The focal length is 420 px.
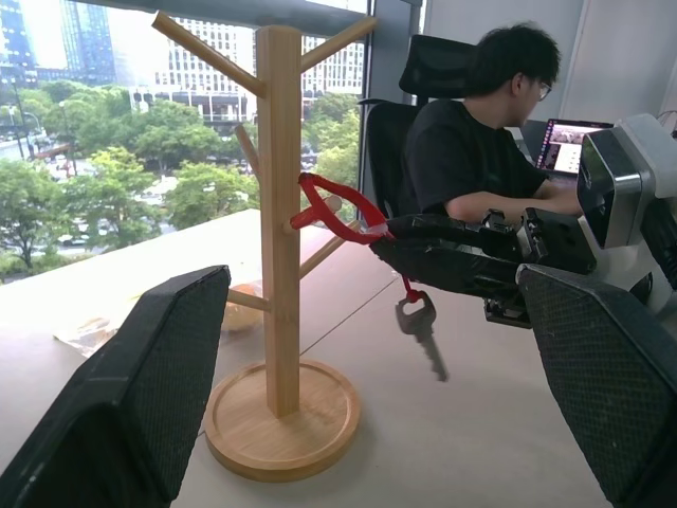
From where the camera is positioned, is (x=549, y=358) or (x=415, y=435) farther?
(x=415, y=435)

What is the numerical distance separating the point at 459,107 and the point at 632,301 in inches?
39.54

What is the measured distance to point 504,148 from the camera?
1.006 metres

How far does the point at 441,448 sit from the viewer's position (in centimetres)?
33.2

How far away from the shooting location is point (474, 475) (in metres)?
0.308

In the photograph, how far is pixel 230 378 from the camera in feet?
1.249

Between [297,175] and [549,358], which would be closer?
[549,358]

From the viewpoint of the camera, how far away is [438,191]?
0.917 metres

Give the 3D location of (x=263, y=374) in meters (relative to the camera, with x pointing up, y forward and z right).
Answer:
(-0.112, 0.397, -0.072)

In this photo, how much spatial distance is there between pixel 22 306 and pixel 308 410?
16.21 inches

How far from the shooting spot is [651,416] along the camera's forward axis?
6.0 centimetres

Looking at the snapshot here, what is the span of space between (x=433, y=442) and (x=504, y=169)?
814 mm

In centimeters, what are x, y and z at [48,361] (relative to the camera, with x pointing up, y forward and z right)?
(-10.6, 41.4, -29.2)

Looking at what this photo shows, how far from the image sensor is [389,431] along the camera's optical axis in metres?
0.348

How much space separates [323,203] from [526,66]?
91.6 cm

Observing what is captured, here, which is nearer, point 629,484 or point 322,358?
point 629,484

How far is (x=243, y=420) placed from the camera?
13.35 inches

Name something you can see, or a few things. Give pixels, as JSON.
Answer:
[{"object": "red keychain", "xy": [335, 210]}]
